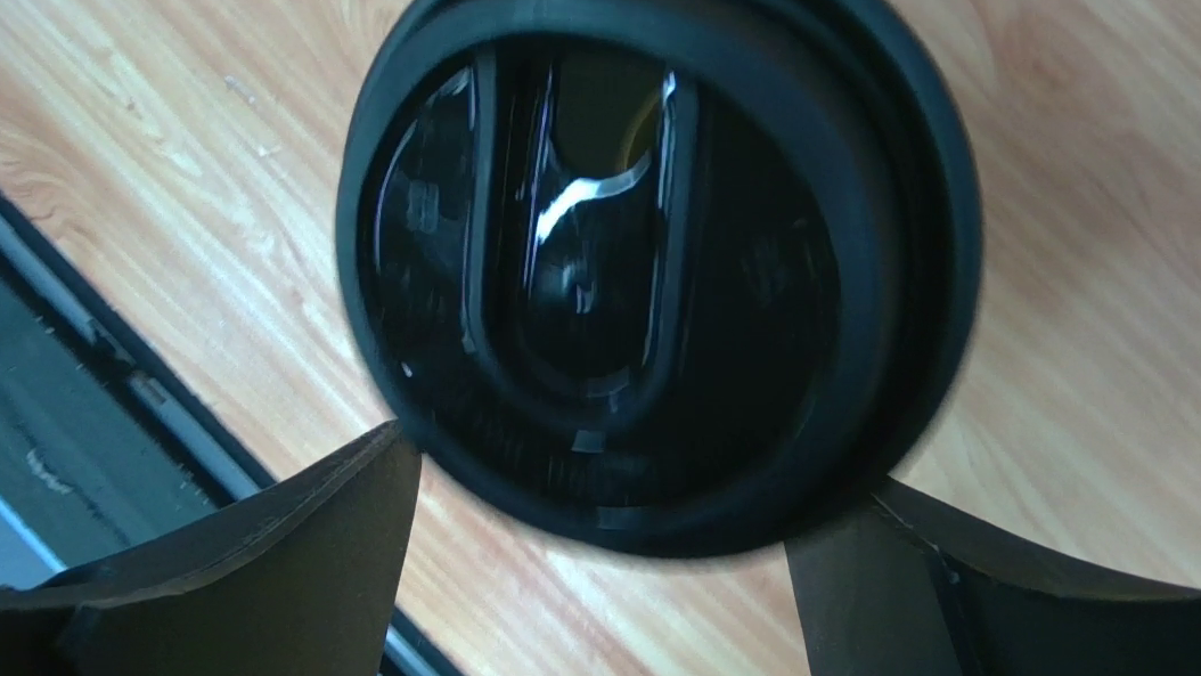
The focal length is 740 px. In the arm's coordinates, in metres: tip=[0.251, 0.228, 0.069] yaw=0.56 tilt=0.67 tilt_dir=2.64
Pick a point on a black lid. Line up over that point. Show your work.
Black lid: pixel (642, 237)
Going straight down, the gripper lands at: (671, 359)
Gap right in the image: about 0.026 m, after correcting for the viewing angle (in raw pixels, the point is left of the landing spot)
Gap up in the image: about 0.049 m
Image right, in the arm's axes = (cos(yaw), sin(yaw)) = (cos(0.56), sin(0.56)) = (0.847, 0.531)
Image up, in the arm's axes = (-sin(yaw), cos(yaw)) = (-0.531, 0.847)
Move = gap right * image right + gap up * image up = 0.026 * (0.847, 0.531) + 0.049 * (-0.531, 0.847) = (-0.004, 0.055) m
New position = tip + move = (0.251, 0.228) + (-0.004, 0.055) = (0.247, 0.283) m
Length of the move = sqrt((-0.004)^2 + 0.055^2) = 0.055 m
Lined up already (within 0.02 m)? 0.055 >= 0.02, so no
